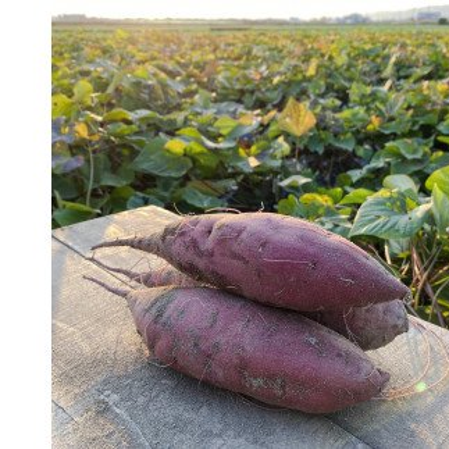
The longest visible dimension of the sweet potato near (271, 260) is 23 centimetres.
Edge to edge, the sweet potato near (271, 260) spans 6 centimetres.
The green leaf near (388, 217) is at a depth of 79 centimetres.
Measured point to point, the sweet potato near (271, 260) and the green leaf near (388, 217) are 28 centimetres apart.
